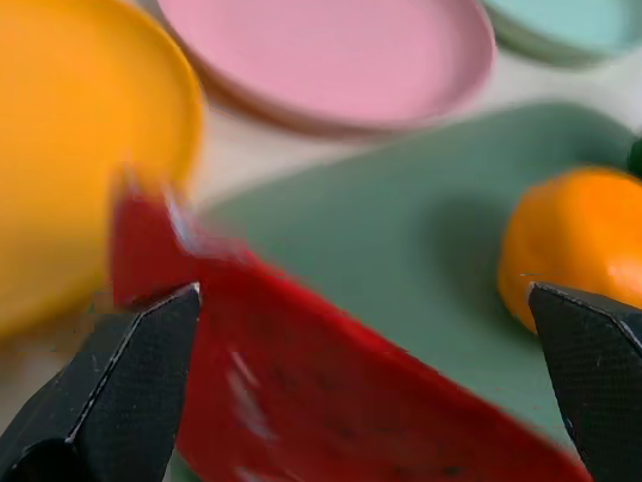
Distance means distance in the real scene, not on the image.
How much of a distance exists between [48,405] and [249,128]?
0.194 metres

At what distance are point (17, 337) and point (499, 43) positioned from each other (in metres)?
0.336

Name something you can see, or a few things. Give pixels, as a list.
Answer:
- wedge (335, 425)

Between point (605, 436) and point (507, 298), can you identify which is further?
point (507, 298)

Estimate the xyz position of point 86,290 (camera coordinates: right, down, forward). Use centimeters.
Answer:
(-8.4, 1.8, 16.9)

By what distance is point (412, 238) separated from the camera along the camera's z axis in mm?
222

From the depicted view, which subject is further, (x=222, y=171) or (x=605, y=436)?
(x=222, y=171)

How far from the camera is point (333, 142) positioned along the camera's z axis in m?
0.246

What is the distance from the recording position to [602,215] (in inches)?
6.89

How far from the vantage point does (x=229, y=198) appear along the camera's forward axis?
0.689 ft

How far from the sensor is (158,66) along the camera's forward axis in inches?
9.09

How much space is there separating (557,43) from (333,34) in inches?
5.94

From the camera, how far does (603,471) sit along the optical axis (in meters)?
0.075

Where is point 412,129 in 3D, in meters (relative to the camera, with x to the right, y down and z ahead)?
(0.051, -0.062, 0.264)

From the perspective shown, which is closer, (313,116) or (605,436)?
(605,436)

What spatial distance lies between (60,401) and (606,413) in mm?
82

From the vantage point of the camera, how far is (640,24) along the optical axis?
37.4 cm

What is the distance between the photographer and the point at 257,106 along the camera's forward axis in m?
0.239
